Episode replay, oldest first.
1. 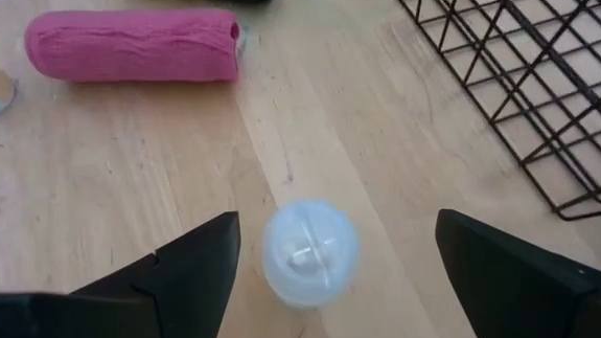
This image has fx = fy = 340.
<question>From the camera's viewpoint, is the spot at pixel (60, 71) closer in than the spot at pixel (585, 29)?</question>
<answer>Yep</answer>
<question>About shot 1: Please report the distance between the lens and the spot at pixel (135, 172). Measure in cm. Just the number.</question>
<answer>17.5</answer>
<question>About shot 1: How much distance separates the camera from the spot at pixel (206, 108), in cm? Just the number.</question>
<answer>19.4</answer>
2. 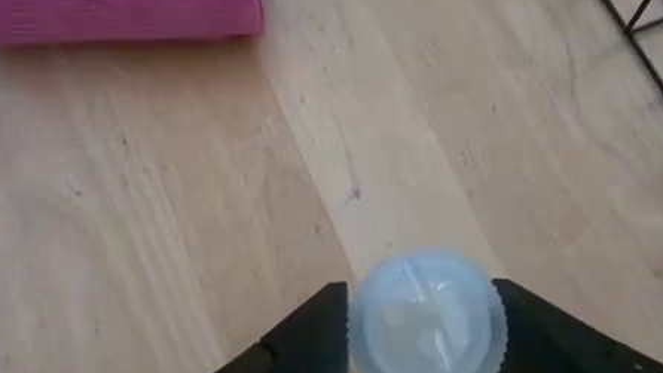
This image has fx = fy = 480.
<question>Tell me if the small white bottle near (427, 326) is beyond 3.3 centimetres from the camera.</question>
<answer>Yep</answer>
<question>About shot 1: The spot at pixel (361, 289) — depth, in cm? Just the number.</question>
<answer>15.3</answer>
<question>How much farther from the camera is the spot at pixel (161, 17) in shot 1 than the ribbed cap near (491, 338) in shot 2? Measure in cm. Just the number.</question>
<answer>9.5</answer>
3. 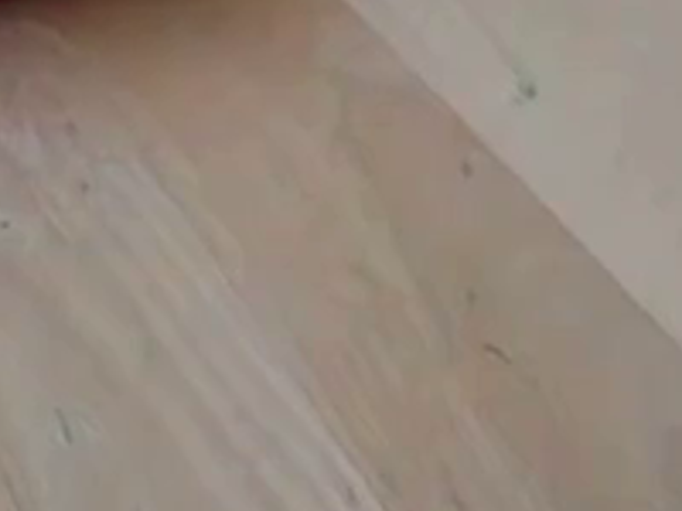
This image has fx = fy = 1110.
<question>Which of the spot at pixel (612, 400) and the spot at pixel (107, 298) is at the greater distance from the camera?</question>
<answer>spot at pixel (107, 298)</answer>
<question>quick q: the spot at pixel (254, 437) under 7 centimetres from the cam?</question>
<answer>Nope</answer>
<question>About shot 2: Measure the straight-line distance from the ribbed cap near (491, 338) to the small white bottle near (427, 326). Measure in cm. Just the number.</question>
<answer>1.2</answer>
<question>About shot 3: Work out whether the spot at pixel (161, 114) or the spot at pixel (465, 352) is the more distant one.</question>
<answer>spot at pixel (161, 114)</answer>
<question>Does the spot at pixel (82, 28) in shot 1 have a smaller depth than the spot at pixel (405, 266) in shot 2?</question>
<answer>Nope</answer>
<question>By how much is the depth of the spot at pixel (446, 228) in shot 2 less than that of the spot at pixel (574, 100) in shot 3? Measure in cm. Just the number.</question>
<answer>2.7</answer>
